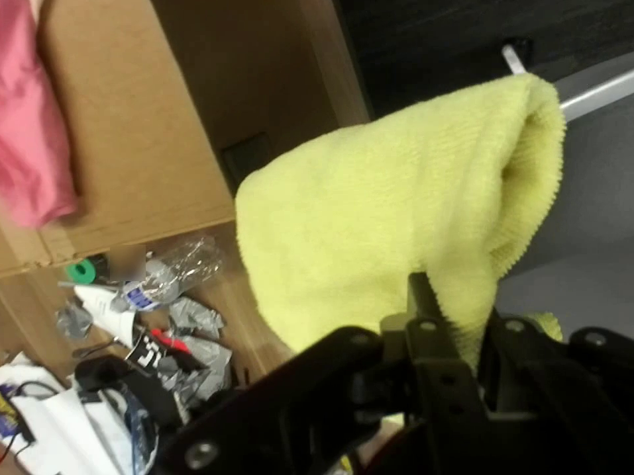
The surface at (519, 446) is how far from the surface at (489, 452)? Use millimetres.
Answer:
15 mm
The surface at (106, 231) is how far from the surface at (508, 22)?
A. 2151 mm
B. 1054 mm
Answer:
B. 1054 mm
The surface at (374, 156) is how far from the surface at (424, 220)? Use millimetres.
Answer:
26 mm
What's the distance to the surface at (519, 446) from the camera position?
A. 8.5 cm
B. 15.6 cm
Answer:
A. 8.5 cm
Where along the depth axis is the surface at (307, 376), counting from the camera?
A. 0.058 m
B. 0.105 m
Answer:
B. 0.105 m
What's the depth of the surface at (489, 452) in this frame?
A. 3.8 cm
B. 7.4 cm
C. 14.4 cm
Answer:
B. 7.4 cm
